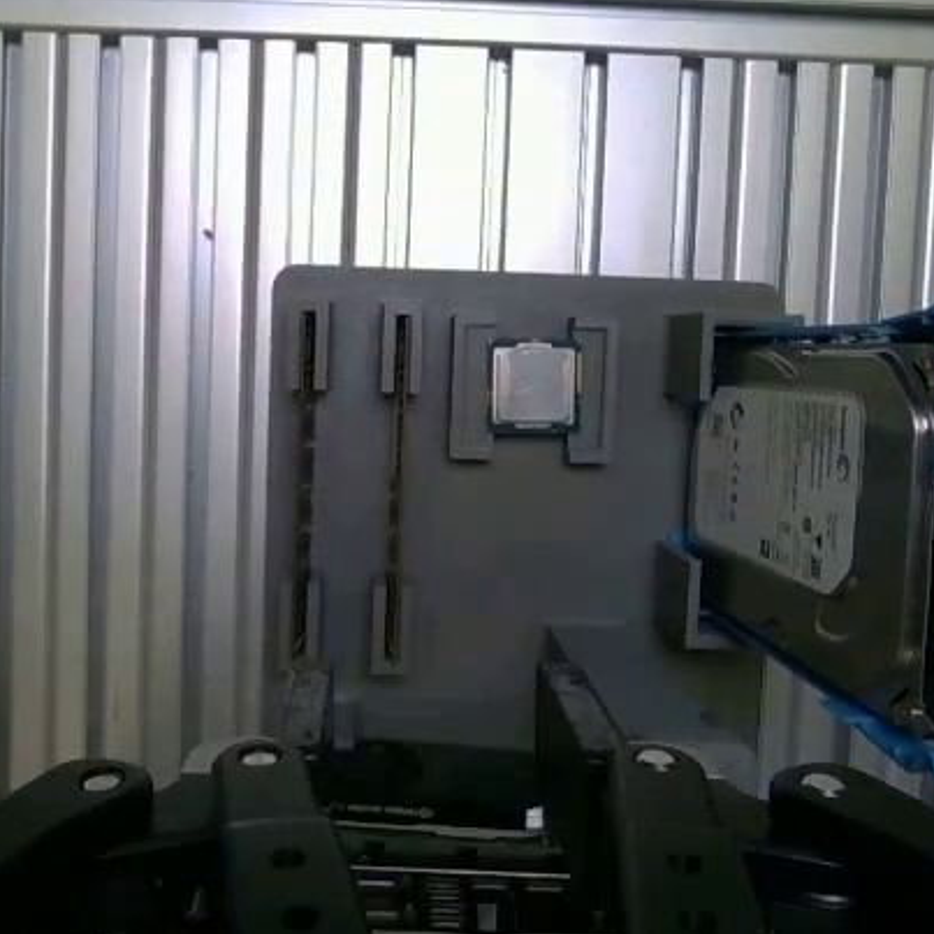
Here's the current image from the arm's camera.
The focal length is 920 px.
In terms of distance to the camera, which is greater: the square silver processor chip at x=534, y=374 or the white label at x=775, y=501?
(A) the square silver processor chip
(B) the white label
(A) the square silver processor chip
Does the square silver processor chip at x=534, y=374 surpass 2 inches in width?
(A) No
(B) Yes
(A) No
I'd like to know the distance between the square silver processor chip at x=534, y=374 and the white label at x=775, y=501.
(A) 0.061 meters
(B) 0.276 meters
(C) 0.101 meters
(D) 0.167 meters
(C) 0.101 meters
